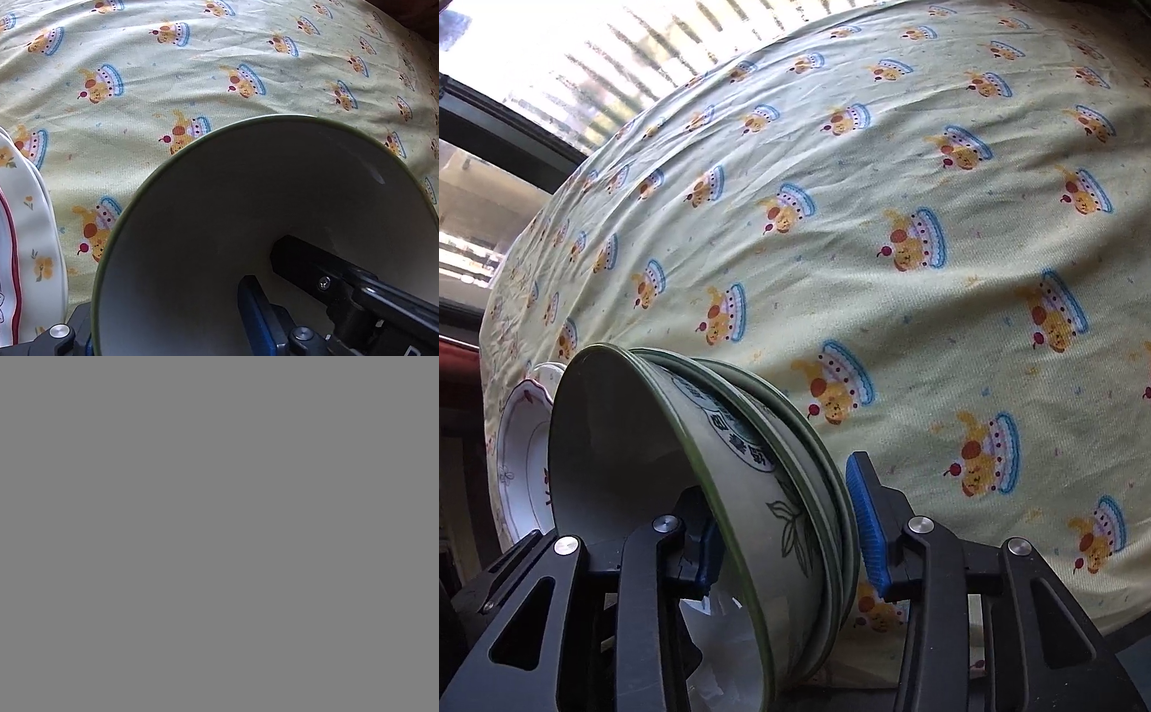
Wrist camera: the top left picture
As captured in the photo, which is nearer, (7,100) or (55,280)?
(55,280)

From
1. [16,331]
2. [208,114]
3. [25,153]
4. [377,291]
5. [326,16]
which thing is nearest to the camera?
[377,291]

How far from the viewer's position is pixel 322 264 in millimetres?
92

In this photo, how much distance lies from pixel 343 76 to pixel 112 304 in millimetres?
313

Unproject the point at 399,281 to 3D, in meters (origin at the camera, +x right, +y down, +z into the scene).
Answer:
(0.081, 0.041, 0.093)

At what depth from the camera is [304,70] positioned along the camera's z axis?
0.842 ft

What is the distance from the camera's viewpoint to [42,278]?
9.7 centimetres

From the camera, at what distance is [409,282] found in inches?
3.56

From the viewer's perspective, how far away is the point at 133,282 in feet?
0.252

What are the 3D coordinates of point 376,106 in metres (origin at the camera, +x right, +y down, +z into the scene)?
(0.186, -0.088, 0.275)

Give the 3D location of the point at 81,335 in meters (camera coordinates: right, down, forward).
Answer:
(-0.040, 0.046, 0.063)

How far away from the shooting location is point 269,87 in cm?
23.0

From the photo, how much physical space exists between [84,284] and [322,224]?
0.135 meters

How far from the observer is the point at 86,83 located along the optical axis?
0.603ft

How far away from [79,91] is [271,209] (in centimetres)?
16.3

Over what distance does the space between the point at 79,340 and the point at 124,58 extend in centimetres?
20.7

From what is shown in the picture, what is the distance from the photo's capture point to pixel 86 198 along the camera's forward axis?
155 mm

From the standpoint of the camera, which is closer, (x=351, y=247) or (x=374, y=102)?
(x=351, y=247)

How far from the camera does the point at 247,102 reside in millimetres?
216

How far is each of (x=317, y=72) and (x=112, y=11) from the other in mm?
216

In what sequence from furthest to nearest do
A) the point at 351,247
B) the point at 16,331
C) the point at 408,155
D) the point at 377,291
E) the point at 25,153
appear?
the point at 408,155 → the point at 25,153 → the point at 351,247 → the point at 16,331 → the point at 377,291

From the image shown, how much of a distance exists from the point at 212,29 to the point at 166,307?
24.6cm

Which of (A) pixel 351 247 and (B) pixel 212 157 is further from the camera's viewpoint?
(A) pixel 351 247
